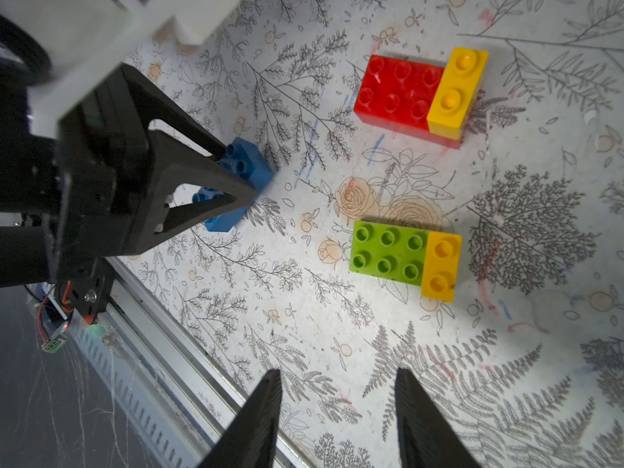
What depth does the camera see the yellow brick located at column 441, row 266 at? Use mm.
Roughly 132mm.
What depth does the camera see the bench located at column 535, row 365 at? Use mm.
Roughly 141mm.
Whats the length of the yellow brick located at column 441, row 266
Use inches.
Roughly 1.2in.
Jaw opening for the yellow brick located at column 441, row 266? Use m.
Roughly 0.016m.
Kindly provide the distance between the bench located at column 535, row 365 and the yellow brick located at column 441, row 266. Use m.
Roughly 0.075m.
